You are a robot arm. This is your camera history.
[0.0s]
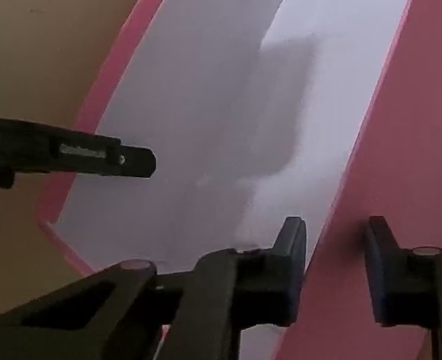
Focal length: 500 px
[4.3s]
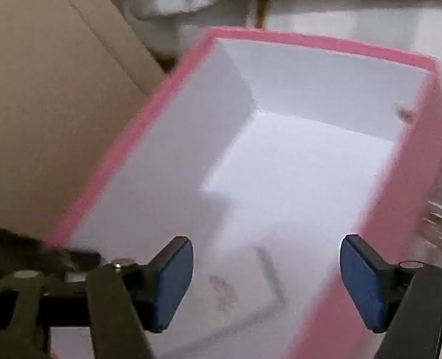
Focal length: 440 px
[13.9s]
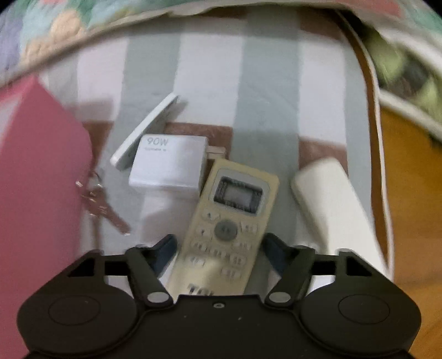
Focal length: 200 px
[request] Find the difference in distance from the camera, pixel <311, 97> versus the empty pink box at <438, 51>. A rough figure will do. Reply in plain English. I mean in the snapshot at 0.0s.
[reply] Relative to the camera, pixel <311, 97> is deeper than the empty pink box at <438, 51> by 15 centimetres.
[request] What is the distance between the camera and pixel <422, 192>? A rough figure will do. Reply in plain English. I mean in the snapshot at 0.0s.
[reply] The distance from the camera to pixel <422, 192> is 16 centimetres.
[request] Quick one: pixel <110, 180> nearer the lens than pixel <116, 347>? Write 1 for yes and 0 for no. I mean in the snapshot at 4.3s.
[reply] 0
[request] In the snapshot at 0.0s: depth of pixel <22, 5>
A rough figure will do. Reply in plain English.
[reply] From the lens, pixel <22, 5> is about 32 centimetres away.
